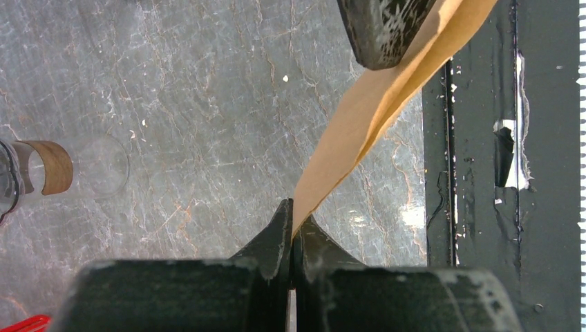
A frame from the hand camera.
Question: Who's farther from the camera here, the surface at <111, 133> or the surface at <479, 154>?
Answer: the surface at <111, 133>

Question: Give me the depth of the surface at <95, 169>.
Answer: Its depth is about 42.1 centimetres.

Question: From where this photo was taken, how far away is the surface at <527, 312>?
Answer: It's about 31.1 centimetres away.

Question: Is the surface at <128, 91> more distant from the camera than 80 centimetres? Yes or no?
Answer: no

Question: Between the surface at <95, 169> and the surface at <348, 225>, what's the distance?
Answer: I get 36.0 centimetres.

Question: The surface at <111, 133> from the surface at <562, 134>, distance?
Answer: I get 53.4 centimetres.

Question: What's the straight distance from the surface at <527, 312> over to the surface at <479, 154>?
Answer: My estimate is 17.4 centimetres.

